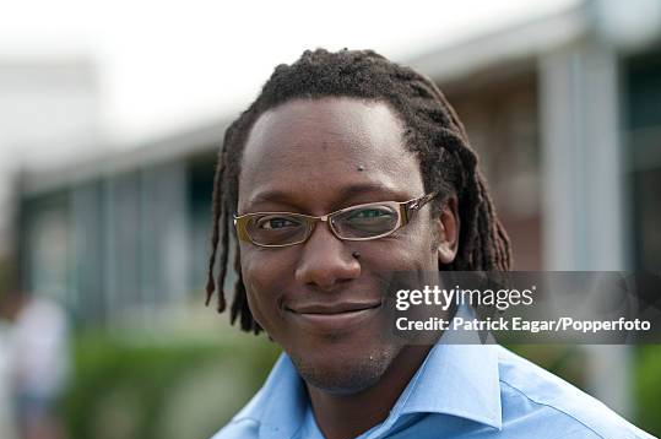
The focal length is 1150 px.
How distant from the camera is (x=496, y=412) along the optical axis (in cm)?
213

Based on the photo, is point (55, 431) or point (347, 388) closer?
point (347, 388)

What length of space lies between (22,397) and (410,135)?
9.29 m

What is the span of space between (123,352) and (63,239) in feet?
30.6

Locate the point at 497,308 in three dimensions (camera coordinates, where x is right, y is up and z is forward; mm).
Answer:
(354, -189, 2456)

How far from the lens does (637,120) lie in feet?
32.6

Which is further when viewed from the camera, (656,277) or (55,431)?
(55,431)

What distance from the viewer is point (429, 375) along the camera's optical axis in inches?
89.0

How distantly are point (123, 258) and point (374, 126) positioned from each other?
14.5 meters

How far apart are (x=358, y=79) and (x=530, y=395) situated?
723 mm

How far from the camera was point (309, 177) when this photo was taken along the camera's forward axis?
7.24 ft

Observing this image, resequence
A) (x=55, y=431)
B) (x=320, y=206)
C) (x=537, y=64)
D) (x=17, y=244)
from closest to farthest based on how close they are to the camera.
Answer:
(x=320, y=206)
(x=537, y=64)
(x=55, y=431)
(x=17, y=244)

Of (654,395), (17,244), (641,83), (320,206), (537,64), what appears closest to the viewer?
(320,206)

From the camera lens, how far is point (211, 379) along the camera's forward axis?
30.4 ft

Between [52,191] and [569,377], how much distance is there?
15.4m

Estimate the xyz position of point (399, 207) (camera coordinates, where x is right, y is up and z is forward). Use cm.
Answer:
(13, 2, 222)

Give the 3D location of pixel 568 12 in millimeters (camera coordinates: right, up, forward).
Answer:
(1492, 1296, 7267)

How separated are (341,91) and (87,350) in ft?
33.9

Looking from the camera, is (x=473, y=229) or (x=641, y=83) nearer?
(x=473, y=229)

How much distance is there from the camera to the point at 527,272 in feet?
8.14

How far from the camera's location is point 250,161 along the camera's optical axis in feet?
7.73

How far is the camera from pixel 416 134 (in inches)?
93.7

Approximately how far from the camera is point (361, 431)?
234 centimetres
